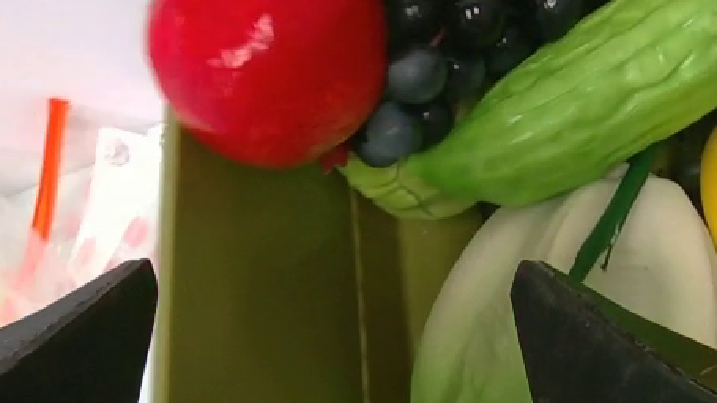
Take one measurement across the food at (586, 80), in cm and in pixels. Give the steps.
True size ≈ 4.1 cm
Edges: (561, 39), (633, 153)
Size in pixels = √((633 - 561)² + (153 - 39)²) = 135 px
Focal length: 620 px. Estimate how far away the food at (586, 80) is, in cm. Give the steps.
Distance = focal length × true size / size in pixels = 620 × 4.1 / 135 = 18.8 cm
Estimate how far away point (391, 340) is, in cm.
26.8
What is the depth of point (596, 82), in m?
0.175
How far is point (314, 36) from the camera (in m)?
0.155
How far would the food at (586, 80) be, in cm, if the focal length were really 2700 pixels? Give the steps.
Distance = focal length × true size / size in pixels = 2700 × 4.1 / 135 = 82.0 cm
